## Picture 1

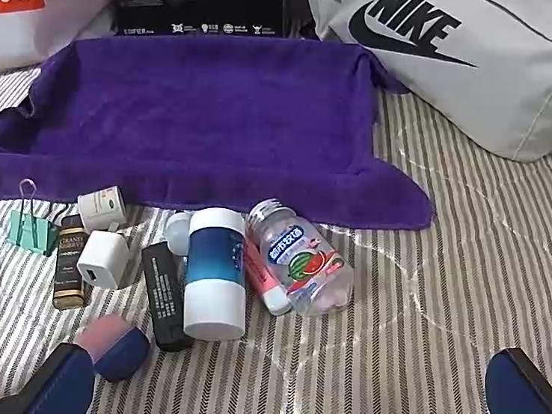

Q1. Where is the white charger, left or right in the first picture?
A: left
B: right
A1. A

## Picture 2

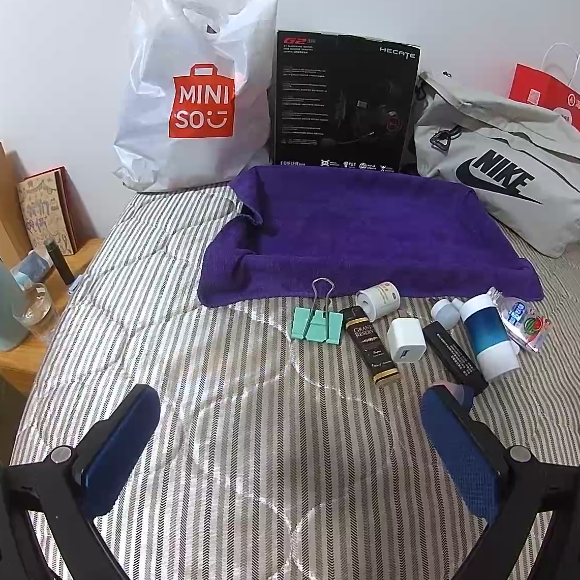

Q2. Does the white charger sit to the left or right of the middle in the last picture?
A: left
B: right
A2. B

